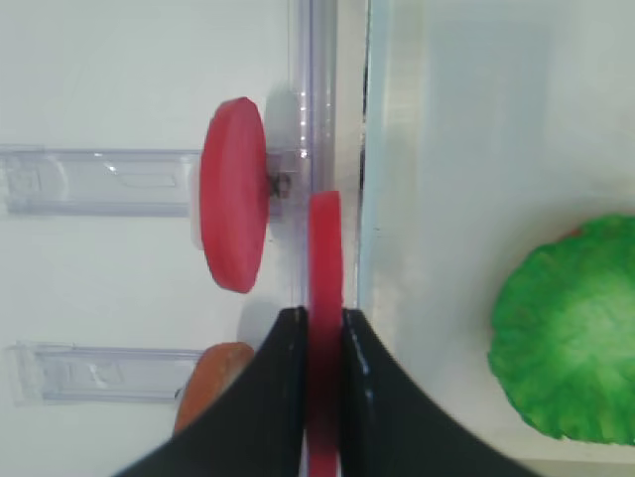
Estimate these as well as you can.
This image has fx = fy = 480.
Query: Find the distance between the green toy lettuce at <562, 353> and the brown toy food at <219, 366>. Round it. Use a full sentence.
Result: As the crow flies, the green toy lettuce at <562, 353> to the brown toy food at <219, 366> is 6 inches.
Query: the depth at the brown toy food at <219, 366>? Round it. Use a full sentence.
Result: Relative to the camera, the brown toy food at <219, 366> sits at a depth of 8 inches.
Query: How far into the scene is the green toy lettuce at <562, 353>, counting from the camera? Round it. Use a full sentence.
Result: The green toy lettuce at <562, 353> lies at roughly 9 inches from the camera.
